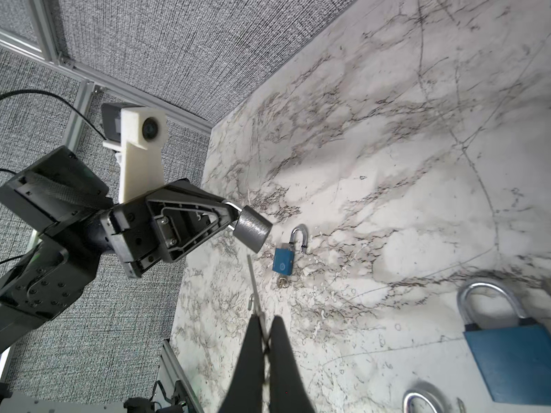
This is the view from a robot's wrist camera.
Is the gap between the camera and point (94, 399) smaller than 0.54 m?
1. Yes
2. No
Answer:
2
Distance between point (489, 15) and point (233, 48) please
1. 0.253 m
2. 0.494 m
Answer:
2
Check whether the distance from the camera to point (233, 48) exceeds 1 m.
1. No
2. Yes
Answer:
1
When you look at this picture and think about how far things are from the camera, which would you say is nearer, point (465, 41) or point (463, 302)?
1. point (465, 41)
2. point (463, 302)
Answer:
2
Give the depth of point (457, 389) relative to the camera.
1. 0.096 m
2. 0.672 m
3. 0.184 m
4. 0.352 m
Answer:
3
